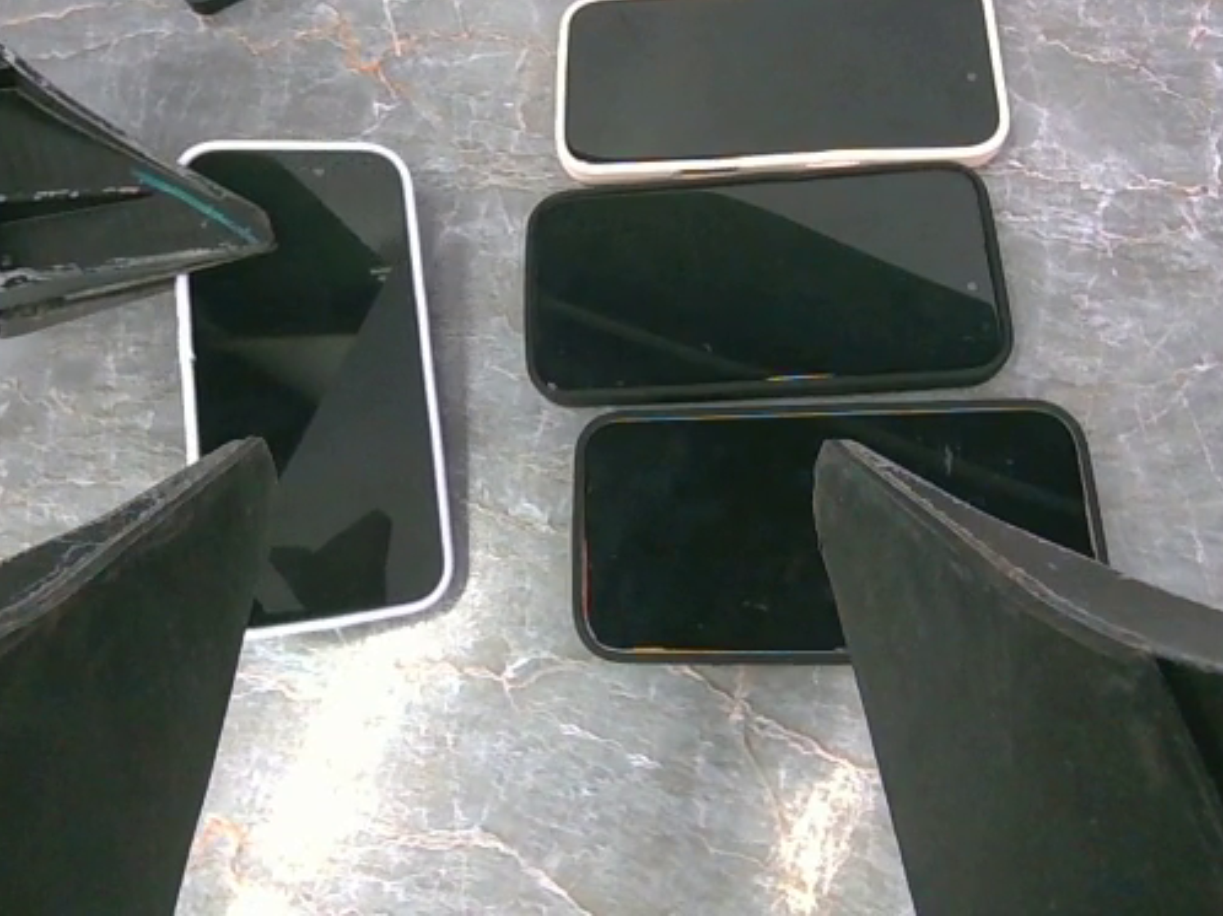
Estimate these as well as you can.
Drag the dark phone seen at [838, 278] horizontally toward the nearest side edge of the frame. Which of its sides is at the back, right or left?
left
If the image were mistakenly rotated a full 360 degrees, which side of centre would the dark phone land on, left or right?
right
